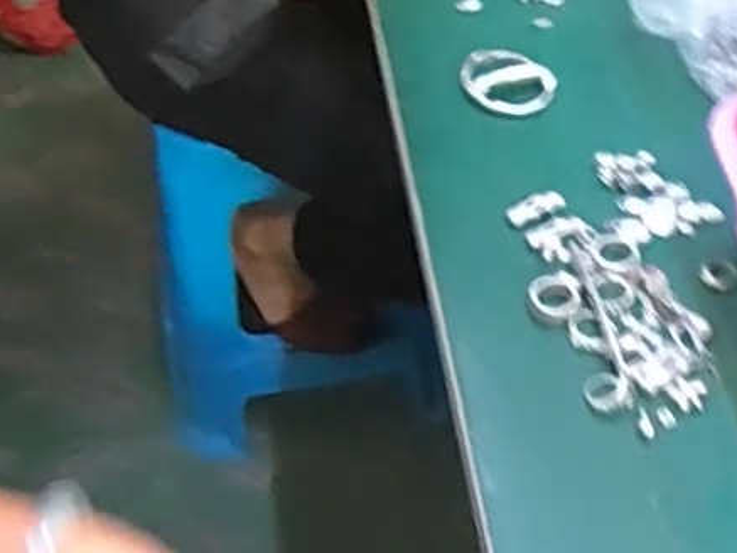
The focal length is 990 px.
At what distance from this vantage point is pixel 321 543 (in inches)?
50.95

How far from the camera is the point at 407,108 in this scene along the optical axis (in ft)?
2.146

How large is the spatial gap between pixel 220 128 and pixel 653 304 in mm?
572

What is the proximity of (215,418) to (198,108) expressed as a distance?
19.06 inches

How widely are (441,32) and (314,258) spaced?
448 mm

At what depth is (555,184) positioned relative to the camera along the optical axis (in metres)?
0.587

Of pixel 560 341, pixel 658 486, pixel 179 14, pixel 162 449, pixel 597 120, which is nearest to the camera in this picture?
pixel 658 486

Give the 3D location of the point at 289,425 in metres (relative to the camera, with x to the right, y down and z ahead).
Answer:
(-0.102, 0.193, 1.279)

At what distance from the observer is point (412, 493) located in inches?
50.02

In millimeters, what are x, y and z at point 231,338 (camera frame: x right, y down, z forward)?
(-169, 76, 1225)

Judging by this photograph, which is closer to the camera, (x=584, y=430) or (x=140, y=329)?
(x=584, y=430)

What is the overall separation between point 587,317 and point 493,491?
0.373ft

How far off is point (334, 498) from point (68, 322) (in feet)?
1.663

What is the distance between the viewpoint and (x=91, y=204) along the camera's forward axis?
1537 mm

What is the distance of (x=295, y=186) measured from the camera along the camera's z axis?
103.7 cm

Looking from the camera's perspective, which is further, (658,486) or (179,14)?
(179,14)

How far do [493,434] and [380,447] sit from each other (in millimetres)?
813

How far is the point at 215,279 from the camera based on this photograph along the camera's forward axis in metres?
1.175

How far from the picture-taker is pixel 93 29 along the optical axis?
0.916m

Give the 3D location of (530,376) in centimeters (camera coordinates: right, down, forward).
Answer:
(8.1, 5.0, 49.1)

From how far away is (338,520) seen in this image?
128.9 centimetres

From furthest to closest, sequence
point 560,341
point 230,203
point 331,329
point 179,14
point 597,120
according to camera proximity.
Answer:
point 331,329 > point 230,203 > point 179,14 > point 597,120 > point 560,341
